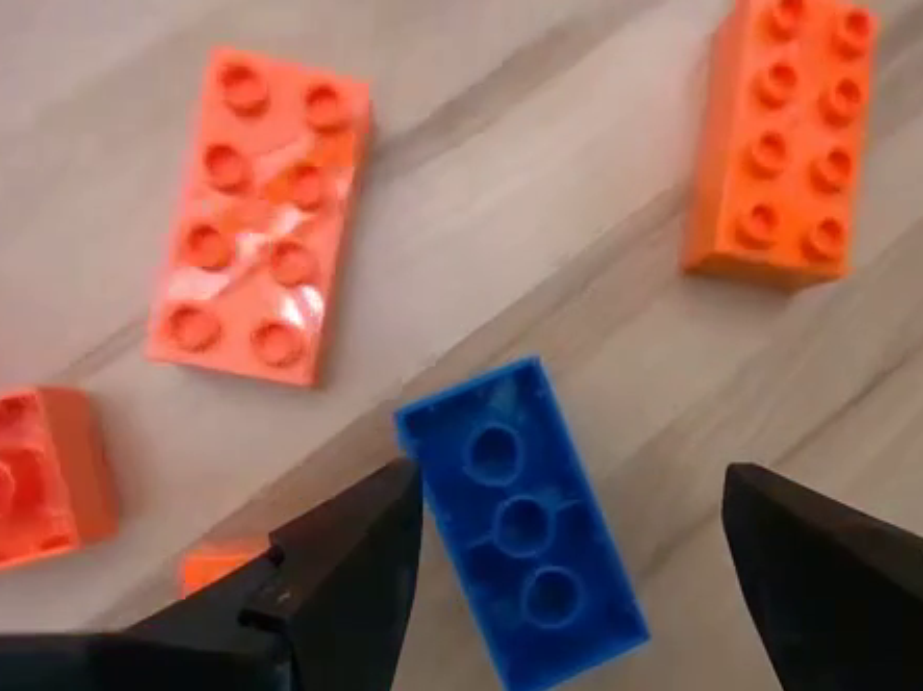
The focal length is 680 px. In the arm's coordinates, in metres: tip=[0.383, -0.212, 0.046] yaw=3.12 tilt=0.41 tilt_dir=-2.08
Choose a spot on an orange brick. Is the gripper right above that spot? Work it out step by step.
Orange brick: at (240, 319)
Going straight down, the gripper lands at: (529, 475)
Offset right in the picture: about -0.058 m
Offset up in the picture: about 0.033 m
Picture right, in the arm's axes = (cos(yaw), sin(yaw)) = (cos(3.12), sin(3.12)) = (-1.000, 0.022)
Picture up, in the arm's axes = (-sin(yaw), cos(yaw)) = (-0.022, -1.000)
Move = offset right * picture right + offset up * picture up = -0.058 * (-1.000, 0.022) + 0.033 * (-0.022, -1.000) = (0.057, -0.034) m
Goal = tip + move = (0.383, -0.212) + (0.057, -0.034) = (0.440, -0.246) m
Length of the move = sqrt(0.057^2 + (-0.034)^2) = 0.066 m
Lined up (within 0.02 m)? 0.066 >= 0.02, so no
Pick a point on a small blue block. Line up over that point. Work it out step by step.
Small blue block: at (486, 438)
Going straight down, the gripper lands at: (529, 475)
Offset right in the picture: about -0.008 m
Offset up in the picture: about 0.008 m
Picture right, in the arm's axes = (cos(yaw), sin(yaw)) = (cos(3.12), sin(3.12)) = (-1.000, 0.022)
Picture up, in the arm's axes = (-sin(yaw), cos(yaw)) = (-0.022, -1.000)
Move = offset right * picture right + offset up * picture up = -0.008 * (-1.000, 0.022) + 0.008 * (-0.022, -1.000) = (0.008, -0.008) m
Goal = tip + move = (0.383, -0.212) + (0.008, -0.008) = (0.391, -0.220) m
Length of the move = sqrt(0.008^2 + (-0.008)^2) = 0.011 m
Lined up before the move (within 0.02 m)? 0.011 < 0.02, so yes
